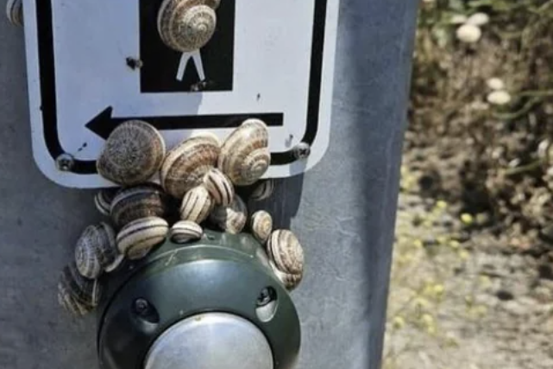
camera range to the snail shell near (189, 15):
45.2 cm
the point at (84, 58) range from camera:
45.9 cm
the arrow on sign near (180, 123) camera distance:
47.1 cm
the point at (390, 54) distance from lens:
52.6 cm
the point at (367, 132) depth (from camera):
52.8 cm
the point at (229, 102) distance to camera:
47.5 cm
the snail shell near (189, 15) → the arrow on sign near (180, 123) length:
4.5 cm
